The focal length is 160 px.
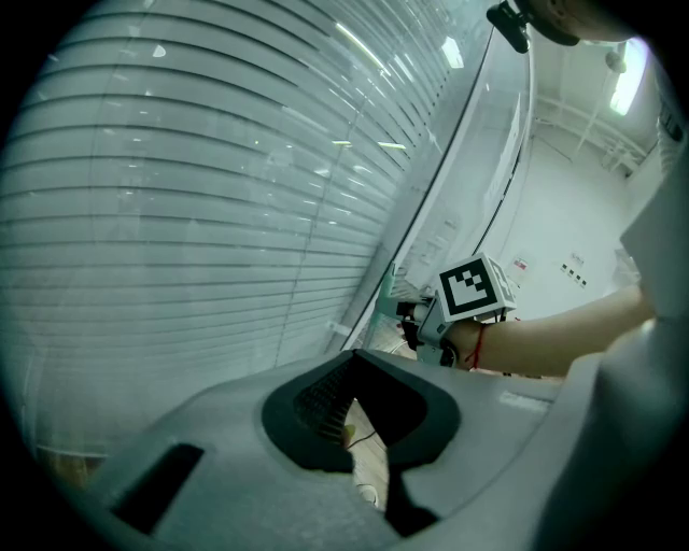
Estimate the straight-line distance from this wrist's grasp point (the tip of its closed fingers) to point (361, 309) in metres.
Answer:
0.245

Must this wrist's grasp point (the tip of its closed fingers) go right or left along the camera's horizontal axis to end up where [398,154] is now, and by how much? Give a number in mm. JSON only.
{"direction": "right", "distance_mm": 64}

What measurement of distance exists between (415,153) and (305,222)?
21.5 cm

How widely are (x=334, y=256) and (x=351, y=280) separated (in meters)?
0.085

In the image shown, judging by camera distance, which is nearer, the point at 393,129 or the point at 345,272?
the point at 393,129

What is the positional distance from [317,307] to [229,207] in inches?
8.57

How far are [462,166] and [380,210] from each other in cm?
31.3

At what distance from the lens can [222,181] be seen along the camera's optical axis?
0.337ft

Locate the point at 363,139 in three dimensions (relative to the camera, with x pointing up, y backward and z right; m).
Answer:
(0.155, -0.161, 0.015)

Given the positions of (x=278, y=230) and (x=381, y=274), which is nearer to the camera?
(x=278, y=230)

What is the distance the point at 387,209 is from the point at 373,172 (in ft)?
0.251

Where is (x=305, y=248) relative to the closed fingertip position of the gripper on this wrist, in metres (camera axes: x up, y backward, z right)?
(0.082, -0.092, -0.066)

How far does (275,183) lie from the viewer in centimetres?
13.4

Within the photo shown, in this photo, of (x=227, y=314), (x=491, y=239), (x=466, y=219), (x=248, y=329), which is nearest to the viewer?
(x=227, y=314)

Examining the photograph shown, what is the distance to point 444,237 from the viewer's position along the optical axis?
51.8 centimetres

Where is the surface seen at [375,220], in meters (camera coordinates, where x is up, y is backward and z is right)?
(0.084, -0.260, 0.040)

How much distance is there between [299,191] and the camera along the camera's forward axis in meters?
0.154

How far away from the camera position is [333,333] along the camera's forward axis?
404 mm

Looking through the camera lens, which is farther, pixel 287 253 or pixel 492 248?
pixel 492 248

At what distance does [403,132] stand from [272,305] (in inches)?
12.30

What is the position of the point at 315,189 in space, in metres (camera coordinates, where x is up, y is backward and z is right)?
(0.089, -0.165, -0.038)

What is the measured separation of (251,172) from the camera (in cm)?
11.5

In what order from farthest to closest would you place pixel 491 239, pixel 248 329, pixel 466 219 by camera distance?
pixel 491 239 > pixel 466 219 > pixel 248 329

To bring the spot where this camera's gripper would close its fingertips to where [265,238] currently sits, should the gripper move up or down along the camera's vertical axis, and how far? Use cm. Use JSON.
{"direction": "up", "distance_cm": 8.8}

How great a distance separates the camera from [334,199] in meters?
0.189

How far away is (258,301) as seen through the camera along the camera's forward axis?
0.645 ft

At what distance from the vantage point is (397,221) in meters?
0.286
